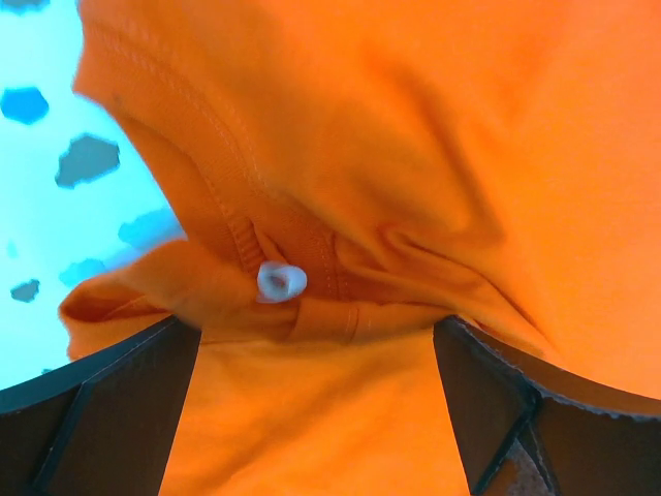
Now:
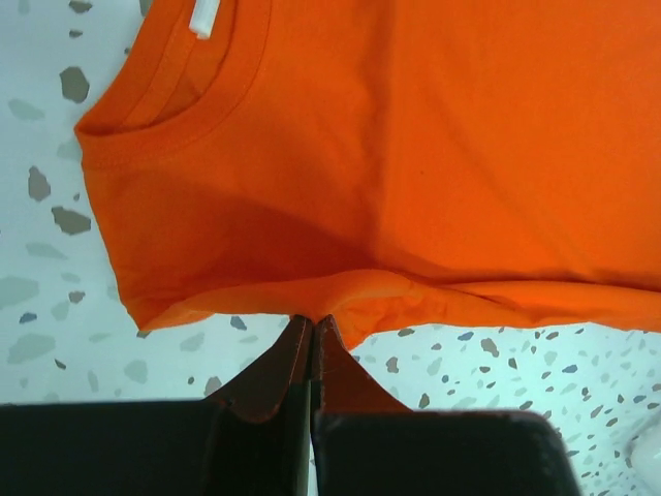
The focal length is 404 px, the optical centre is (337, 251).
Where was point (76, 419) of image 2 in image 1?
on the gripper
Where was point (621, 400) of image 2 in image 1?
out of view
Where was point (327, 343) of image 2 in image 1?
on the gripper
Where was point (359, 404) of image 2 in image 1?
on the gripper
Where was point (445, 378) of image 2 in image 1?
out of view
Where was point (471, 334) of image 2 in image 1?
out of view
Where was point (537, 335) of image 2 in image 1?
out of view
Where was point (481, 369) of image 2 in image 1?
out of view
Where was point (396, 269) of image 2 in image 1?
out of view
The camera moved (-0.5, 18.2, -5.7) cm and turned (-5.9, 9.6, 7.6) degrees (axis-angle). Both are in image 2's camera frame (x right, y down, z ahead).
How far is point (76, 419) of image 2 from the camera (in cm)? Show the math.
Match in image 1: it moves with the camera, so can't triangulate
Depth by eye ≈ 3.2 cm
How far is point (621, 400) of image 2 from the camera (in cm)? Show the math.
Match in image 1: out of view, so can't triangulate
Depth by eye ≈ 47.0 cm
